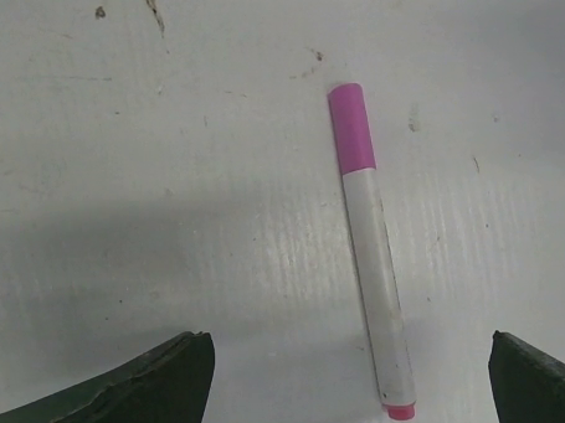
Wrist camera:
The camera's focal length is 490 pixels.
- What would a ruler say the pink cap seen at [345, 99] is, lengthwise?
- 3.0 centimetres
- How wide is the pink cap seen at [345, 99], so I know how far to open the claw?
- 1.2 centimetres
